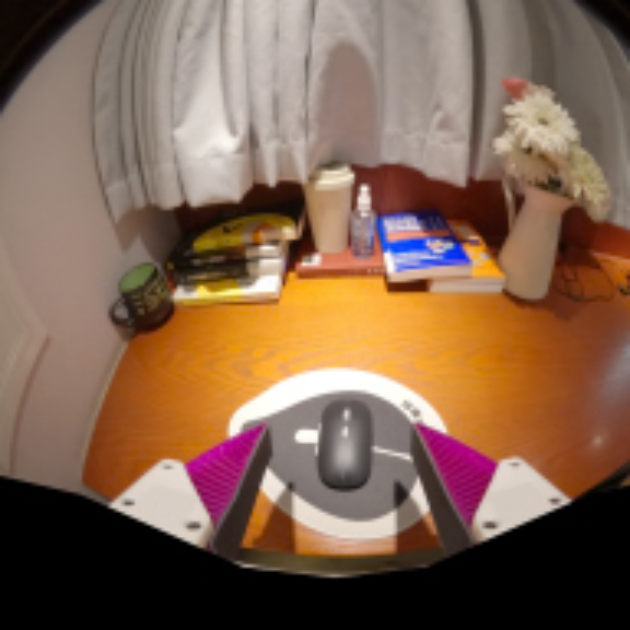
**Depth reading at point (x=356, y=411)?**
Roughly 11.7 inches from the viewpoint.

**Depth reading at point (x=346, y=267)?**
Roughly 20.1 inches from the viewpoint.

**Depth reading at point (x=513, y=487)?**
Roughly 2.7 inches from the viewpoint.

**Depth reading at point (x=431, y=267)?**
Roughly 17.3 inches from the viewpoint.

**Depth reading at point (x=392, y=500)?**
Roughly 9.9 inches from the viewpoint.

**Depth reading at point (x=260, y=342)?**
Roughly 17.0 inches from the viewpoint.

